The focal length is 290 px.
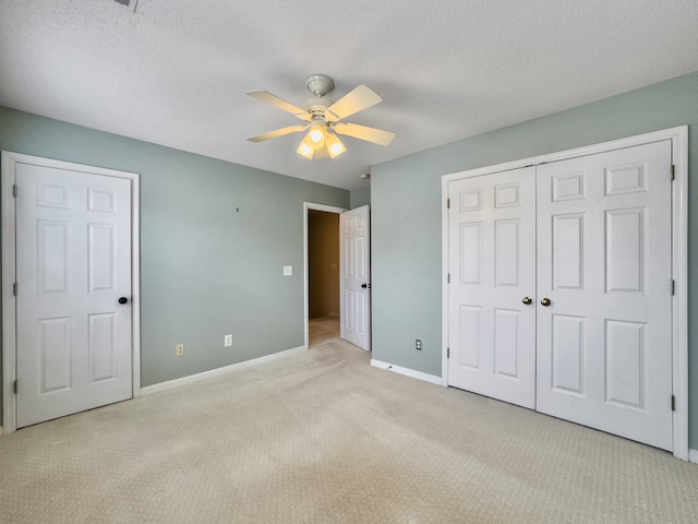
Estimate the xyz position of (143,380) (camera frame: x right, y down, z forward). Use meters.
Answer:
(-1.96, 1.13, 2.73)

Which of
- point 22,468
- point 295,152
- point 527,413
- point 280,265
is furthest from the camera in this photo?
point 280,265

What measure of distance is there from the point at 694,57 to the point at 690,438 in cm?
229

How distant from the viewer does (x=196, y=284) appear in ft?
10.1

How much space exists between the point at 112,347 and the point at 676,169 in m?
4.48

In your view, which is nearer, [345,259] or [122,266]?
[122,266]

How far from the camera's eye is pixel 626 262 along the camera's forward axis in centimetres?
201

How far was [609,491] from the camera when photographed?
1.57m

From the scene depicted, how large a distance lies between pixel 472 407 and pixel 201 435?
7.16ft

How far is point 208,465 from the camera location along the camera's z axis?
5.86 ft

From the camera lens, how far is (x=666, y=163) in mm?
1867

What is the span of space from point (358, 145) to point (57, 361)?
10.5ft

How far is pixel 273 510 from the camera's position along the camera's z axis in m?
1.46

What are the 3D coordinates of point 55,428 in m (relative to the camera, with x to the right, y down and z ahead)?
(-2.23, 1.26, 2.18)

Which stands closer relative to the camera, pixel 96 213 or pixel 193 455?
pixel 193 455

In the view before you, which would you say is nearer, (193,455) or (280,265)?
(193,455)

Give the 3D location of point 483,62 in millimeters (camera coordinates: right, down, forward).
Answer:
(782, -1156, 1668)

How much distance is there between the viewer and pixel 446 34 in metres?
1.46

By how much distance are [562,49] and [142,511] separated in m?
3.28

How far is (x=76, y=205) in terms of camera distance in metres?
2.40

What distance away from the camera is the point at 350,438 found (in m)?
2.04

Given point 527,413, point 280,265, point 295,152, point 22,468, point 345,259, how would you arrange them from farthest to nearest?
point 345,259
point 280,265
point 295,152
point 527,413
point 22,468

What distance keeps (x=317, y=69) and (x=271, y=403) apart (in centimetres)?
260
